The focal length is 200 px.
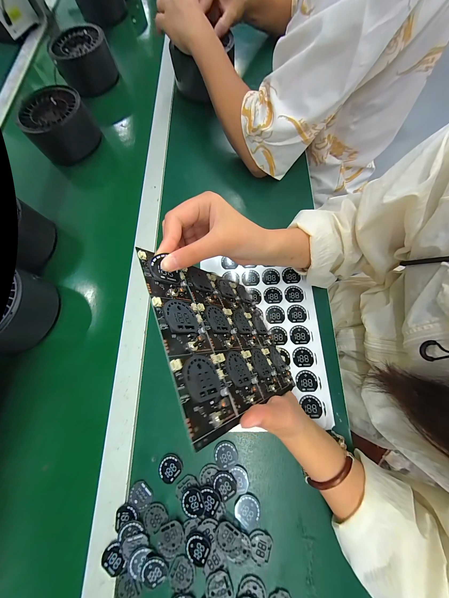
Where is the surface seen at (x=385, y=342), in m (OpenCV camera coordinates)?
(0.226, 0.061, 0.278)

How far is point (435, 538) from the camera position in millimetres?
185

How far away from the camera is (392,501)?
19.2 centimetres

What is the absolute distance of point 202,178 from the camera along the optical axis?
1.390 ft

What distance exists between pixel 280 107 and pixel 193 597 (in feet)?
2.13

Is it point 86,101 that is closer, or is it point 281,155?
point 281,155

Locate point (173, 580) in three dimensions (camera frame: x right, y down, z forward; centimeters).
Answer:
(-6.0, 33.2, 23.4)

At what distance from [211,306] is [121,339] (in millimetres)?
203

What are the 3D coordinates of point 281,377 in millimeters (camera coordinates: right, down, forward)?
(68, 93, 235)

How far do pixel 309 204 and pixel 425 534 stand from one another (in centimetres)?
45.7

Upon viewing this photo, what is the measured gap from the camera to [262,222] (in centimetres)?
40.5

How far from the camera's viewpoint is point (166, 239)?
6.91 inches

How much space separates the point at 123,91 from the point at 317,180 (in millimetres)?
553

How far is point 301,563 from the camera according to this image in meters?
0.23

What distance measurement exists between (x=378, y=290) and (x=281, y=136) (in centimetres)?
28.4

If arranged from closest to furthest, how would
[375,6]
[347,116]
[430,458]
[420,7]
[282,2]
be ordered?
1. [430,458]
2. [375,6]
3. [420,7]
4. [347,116]
5. [282,2]

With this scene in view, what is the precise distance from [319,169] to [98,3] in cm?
84.3

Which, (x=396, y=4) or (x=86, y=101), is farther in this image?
(x=86, y=101)

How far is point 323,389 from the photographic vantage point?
281mm

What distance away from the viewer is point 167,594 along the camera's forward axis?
23.1 cm

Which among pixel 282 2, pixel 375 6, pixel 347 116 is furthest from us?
pixel 282 2

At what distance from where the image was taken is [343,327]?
0.36 m

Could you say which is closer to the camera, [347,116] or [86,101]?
[347,116]
